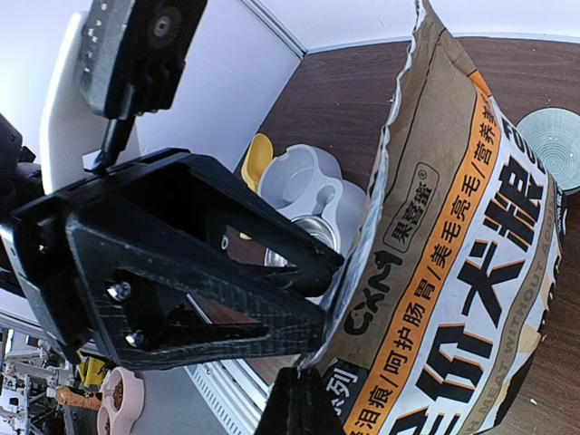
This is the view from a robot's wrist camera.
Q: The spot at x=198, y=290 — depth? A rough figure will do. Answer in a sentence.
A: Along the camera's viewing axis, the spot at x=198, y=290 is 3 inches out.
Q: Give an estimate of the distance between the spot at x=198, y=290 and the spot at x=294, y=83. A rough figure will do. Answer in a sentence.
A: The 3D distance between the spot at x=198, y=290 and the spot at x=294, y=83 comes to 30 inches.
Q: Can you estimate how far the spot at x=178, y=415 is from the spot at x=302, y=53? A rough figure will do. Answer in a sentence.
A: The segment joining the spot at x=302, y=53 and the spot at x=178, y=415 has a length of 38 inches.
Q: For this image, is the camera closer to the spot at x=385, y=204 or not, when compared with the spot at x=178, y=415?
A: yes
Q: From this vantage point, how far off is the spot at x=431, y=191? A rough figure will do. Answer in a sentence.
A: The spot at x=431, y=191 has a depth from the camera of 5 inches.
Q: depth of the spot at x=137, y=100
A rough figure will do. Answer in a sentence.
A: In this image, the depth of the spot at x=137, y=100 is roughly 3 inches.
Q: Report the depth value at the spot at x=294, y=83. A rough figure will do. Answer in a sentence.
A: From the look of it, the spot at x=294, y=83 is 30 inches from the camera.
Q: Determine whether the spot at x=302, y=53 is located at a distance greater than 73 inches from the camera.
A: no
